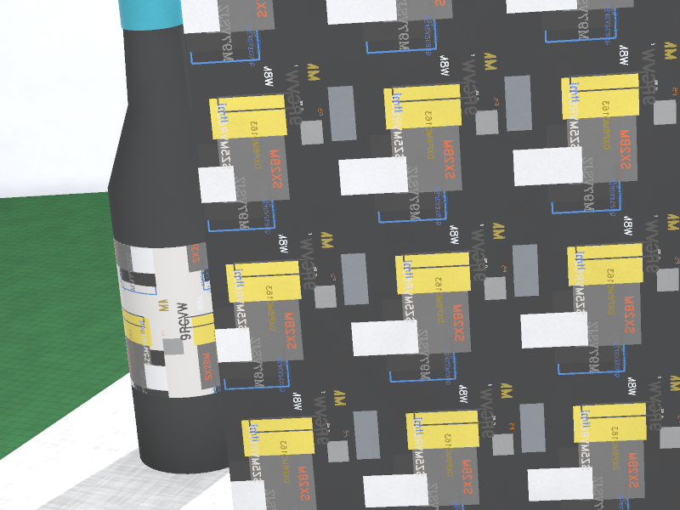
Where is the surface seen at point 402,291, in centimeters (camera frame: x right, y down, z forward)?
(2.3, 1.4, 65.0)

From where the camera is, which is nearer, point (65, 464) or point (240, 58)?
point (240, 58)

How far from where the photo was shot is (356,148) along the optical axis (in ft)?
2.08

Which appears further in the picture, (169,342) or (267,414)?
(169,342)

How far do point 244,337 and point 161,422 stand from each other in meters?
0.19

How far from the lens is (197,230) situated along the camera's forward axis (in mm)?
808

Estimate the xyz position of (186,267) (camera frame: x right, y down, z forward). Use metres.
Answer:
(-0.071, 0.006, 0.811)

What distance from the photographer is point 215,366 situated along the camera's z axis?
2.724 ft

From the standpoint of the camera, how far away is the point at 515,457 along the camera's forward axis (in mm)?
669

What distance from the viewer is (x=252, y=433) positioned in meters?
0.67

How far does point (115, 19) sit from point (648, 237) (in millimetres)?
3356

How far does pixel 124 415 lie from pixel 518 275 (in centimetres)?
33.6

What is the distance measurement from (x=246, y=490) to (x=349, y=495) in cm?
4.0

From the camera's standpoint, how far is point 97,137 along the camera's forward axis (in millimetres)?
3983

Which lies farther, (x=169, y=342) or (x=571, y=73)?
(x=169, y=342)

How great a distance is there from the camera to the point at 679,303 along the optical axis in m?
0.65

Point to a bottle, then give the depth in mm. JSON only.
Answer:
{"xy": [165, 251], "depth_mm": 808}

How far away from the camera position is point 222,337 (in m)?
0.66
